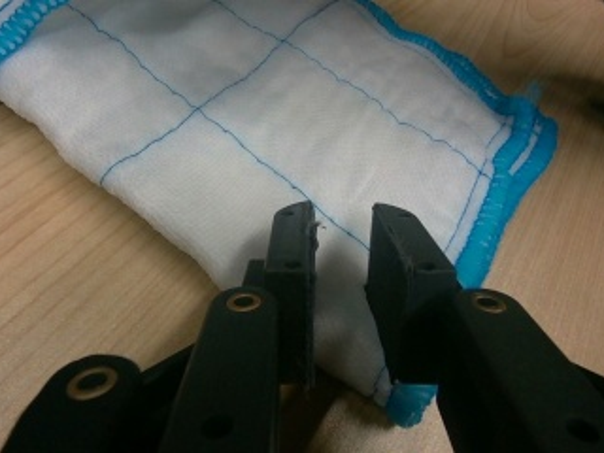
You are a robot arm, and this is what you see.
Operator: What depth would a depth sensor at the camera report for pixel column 112, row 234?
A) 22.6 cm
B) 10.8 cm
Robot: B)
Operator: Camera-wise, the cloth at column 282, row 123 or pixel column 438, row 95, which is closer?
A) the cloth at column 282, row 123
B) pixel column 438, row 95
Robot: A)
Operator: Between pixel column 316, row 385 and pixel column 527, row 17, how much farther out is the latter?
A) 21.4 cm
B) 11.7 cm
C) 6.4 cm
Robot: B)
Operator: Which is nearer to the camera, would you say: pixel column 236, row 278 or pixel column 435, row 121?
A) pixel column 435, row 121
B) pixel column 236, row 278
Robot: B)
Operator: Tell me if pixel column 497, row 272 is nearer to the camera than 5 cm.
A) Yes
B) No
Robot: B)
Operator: Between the cloth at column 282, row 123 and pixel column 316, row 385, how far is it?
A) 8.1 cm
B) 3.8 cm
C) 17.1 cm
Robot: A)
Operator: What's the 3D distance pixel column 435, row 121 to pixel column 438, row 95?
Robot: 1.7 cm
